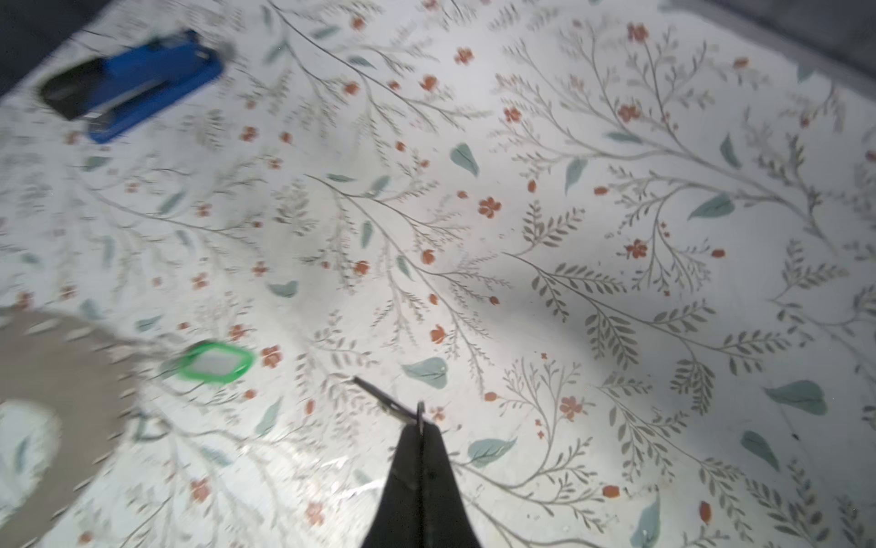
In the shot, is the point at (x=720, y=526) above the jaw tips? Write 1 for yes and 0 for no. 0
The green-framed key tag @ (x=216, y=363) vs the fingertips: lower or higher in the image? higher
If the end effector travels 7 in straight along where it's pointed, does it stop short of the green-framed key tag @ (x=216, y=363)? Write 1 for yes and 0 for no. 0
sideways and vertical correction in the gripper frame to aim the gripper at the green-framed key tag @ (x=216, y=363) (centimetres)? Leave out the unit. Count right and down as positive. -15.9, 8.4
